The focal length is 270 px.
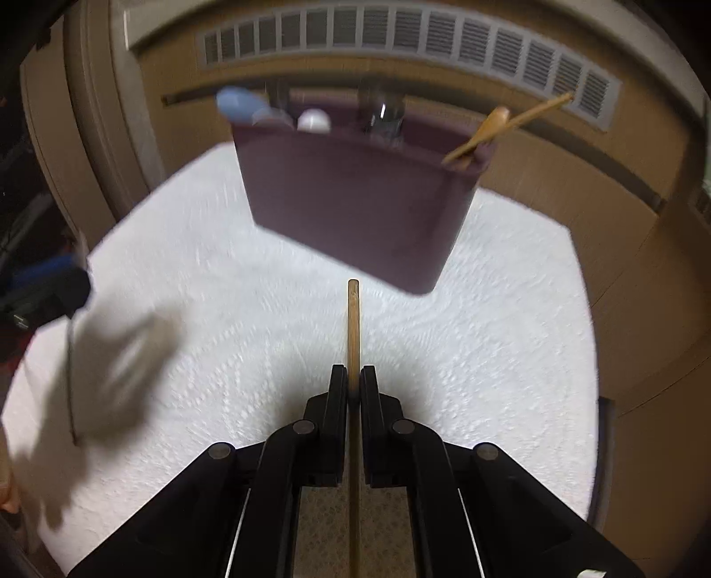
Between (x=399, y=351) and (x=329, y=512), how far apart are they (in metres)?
0.105

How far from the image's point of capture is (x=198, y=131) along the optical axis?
0.370 metres

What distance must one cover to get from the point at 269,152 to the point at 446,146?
4.89 inches

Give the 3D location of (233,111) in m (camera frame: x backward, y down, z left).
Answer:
(-0.151, -0.140, 0.089)

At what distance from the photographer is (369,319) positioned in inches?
7.11

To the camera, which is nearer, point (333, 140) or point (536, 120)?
point (333, 140)

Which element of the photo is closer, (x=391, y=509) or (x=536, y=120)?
(x=391, y=509)

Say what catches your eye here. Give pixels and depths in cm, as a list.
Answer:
- chopstick (354, 328): 16.8 cm

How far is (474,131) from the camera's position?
150mm

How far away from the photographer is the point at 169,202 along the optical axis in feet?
0.873

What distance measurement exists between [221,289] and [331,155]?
126 mm

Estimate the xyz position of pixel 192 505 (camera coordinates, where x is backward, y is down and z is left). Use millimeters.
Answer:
(-43, 49, 39)

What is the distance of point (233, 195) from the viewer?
268 mm

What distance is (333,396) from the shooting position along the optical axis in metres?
0.096

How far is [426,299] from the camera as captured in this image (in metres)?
0.192

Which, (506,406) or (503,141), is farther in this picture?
(503,141)

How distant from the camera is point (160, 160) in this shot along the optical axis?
1.461 feet

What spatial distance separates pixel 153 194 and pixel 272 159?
0.256 meters
